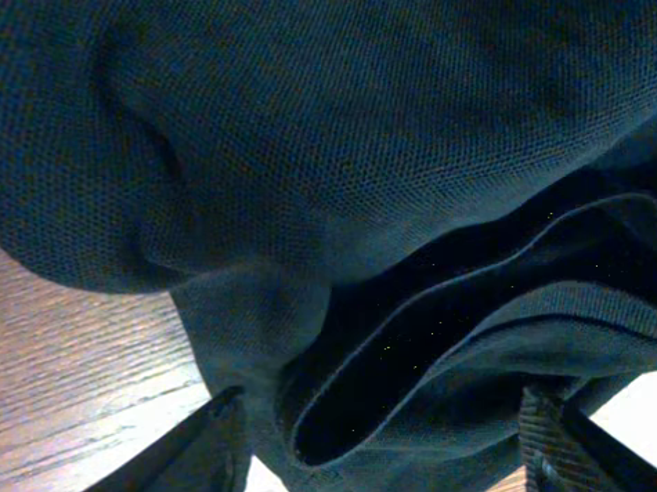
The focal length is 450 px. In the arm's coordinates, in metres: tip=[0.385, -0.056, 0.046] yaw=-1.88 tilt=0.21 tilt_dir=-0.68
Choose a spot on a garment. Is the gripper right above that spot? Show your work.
Garment: at (457, 201)
Going straight down, the gripper lands at: (377, 354)
Offset right in the image ≈ 0.014 m
Offset up in the image ≈ 0.044 m
Image right, in the arm's axes = (cos(yaw), sin(yaw)) = (cos(-1.88), sin(-1.88)) = (-0.304, -0.953)
Image up, in the arm's axes = (-sin(yaw), cos(yaw)) = (0.953, -0.304)
Move = offset right · image right + offset up · image up = 0.014 · (-0.304, -0.953) + 0.044 · (0.953, -0.304) = (0.038, -0.027) m
New position = tip + move = (0.385, -0.056) + (0.038, -0.027) = (0.423, -0.083) m
Length of the move = √(0.038² + (-0.027)²) = 0.047 m
Lined up (within 0.02 m)? 0.047 ≥ 0.02, so no
